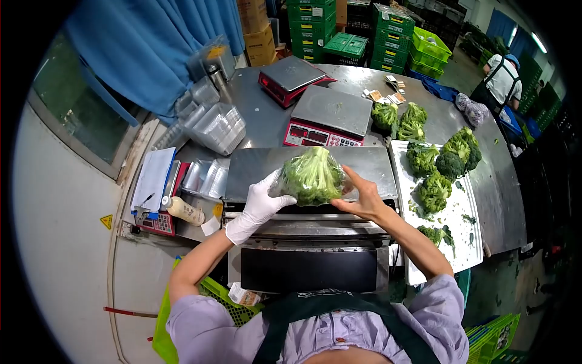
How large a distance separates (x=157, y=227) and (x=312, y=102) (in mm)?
825

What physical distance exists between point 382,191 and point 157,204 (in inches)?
30.59

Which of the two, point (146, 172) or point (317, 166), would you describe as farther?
point (146, 172)

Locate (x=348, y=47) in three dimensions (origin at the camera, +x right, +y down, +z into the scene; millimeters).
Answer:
(515, -1393, 1440)

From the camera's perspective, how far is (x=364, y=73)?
919mm

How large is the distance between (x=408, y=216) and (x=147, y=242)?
1.22 m

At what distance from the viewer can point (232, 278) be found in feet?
1.59

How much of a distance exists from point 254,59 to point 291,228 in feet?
6.05

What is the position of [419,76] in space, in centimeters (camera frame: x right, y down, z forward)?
(129.5, -117.3, 140.6)

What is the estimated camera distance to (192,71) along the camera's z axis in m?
0.83

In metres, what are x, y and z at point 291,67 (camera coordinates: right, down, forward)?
(-0.031, -0.599, 0.799)

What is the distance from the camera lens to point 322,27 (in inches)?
50.44

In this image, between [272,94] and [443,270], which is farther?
[272,94]

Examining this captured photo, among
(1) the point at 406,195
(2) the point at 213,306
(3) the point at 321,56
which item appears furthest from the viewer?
(3) the point at 321,56

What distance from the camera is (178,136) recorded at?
766mm

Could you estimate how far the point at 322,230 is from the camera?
0.45 m

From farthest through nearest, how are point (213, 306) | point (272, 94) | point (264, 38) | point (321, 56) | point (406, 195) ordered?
1. point (321, 56)
2. point (264, 38)
3. point (272, 94)
4. point (406, 195)
5. point (213, 306)

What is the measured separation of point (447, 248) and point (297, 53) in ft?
7.01

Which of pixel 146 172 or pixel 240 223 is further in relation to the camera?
pixel 146 172

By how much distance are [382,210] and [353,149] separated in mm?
237

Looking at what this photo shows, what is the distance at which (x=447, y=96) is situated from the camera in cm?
78.9

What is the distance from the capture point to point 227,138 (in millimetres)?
673

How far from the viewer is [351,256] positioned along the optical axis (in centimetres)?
46.7
